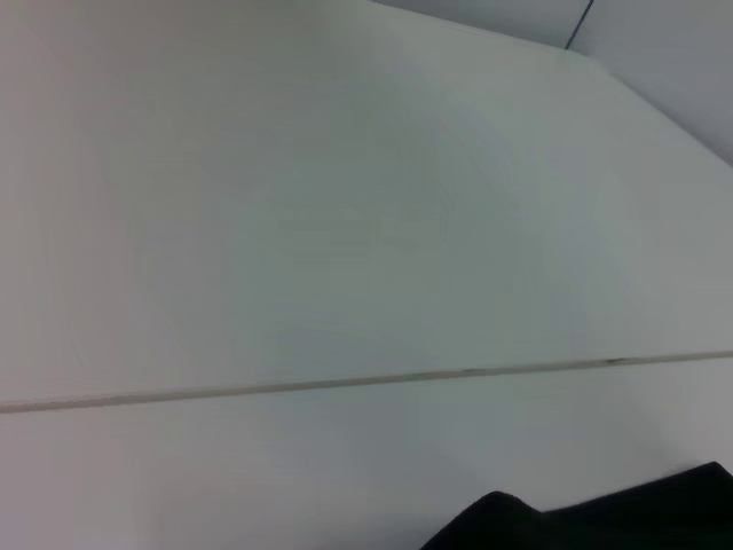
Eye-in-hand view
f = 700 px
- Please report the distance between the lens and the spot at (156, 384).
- Roughly 0.29 m.
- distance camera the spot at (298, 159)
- Depth: 0.47 m.
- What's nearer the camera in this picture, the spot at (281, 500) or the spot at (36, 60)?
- The spot at (281, 500) is nearer the lens.
